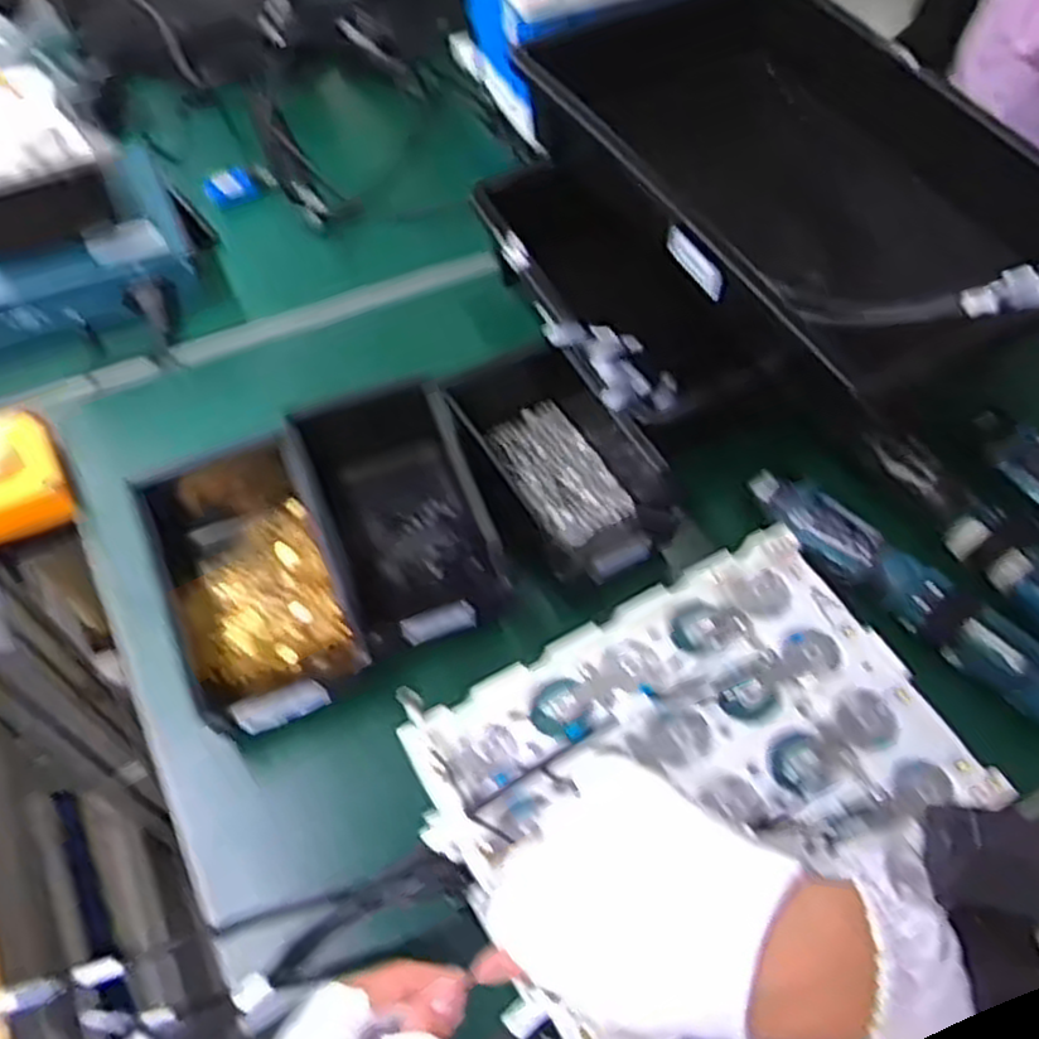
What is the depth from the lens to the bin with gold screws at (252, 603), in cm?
61.9
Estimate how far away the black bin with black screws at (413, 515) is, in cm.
65.7
